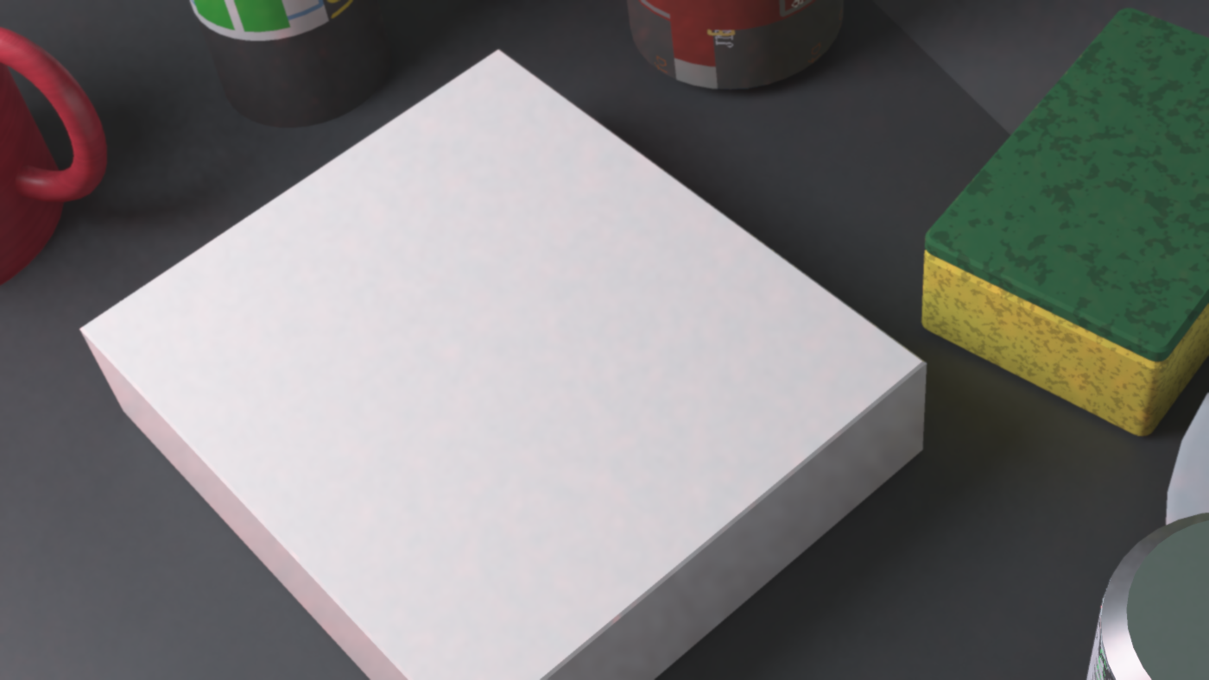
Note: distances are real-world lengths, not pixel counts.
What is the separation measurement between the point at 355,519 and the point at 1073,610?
0.19 metres

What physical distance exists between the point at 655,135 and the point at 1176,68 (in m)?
0.17

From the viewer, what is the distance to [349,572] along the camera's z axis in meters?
0.46

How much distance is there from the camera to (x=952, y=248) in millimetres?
506

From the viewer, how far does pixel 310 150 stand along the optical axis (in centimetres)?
61.6

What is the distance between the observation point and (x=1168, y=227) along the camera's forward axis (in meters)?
0.50

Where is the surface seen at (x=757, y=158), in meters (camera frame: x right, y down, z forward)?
(0.049, -0.059, 0.591)

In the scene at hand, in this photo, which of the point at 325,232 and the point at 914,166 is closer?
the point at 325,232

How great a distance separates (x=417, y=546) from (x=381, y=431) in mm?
39

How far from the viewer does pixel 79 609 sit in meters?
0.51

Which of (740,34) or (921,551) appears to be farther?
(740,34)

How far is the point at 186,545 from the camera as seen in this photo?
1.710 ft

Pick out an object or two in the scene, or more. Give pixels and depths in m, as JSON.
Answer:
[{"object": "sponge", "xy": [1091, 231], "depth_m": 0.504}]

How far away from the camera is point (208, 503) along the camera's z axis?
0.53 meters

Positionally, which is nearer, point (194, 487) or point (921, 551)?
point (921, 551)

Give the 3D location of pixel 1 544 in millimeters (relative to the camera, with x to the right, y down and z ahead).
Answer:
(-174, 59, 529)

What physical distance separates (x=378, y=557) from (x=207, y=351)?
8.9 cm

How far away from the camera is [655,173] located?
1.754 ft
